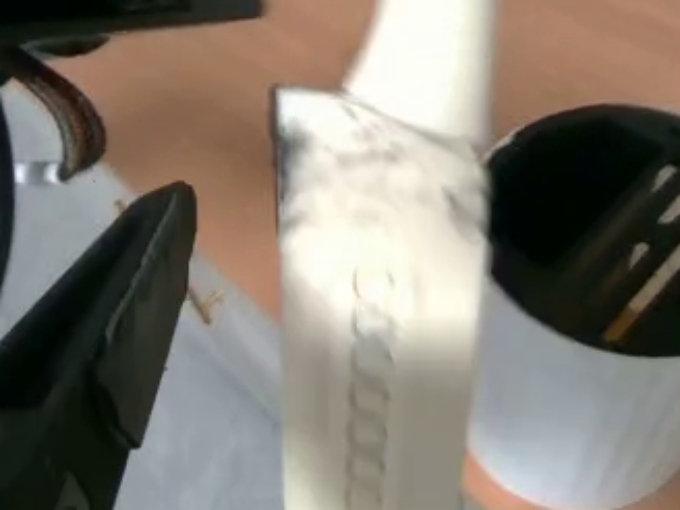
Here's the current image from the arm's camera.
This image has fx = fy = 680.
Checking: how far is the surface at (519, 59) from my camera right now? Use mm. Approximately 677mm.
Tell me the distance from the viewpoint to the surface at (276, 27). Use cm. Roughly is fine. Approximately 77cm.
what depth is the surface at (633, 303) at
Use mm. Approximately 272mm.
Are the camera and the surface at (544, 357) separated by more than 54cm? No.
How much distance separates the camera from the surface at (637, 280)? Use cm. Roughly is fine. Approximately 28cm.
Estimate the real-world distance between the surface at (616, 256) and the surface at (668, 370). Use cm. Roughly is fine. Approximately 5cm.
